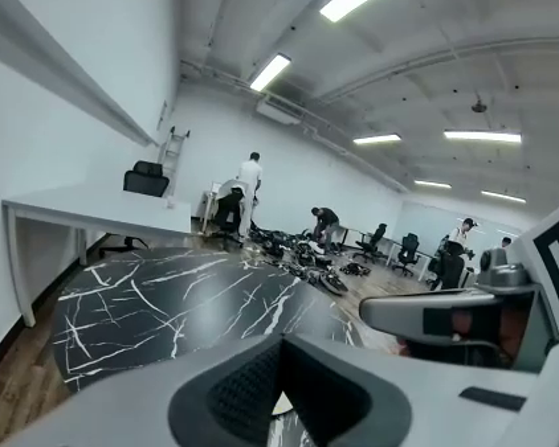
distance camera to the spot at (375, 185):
6.34 m
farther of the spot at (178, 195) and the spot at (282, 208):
The spot at (282, 208)
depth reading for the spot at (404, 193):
6.61 m
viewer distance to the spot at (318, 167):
5.47 m
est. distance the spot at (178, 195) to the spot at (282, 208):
2.58 m
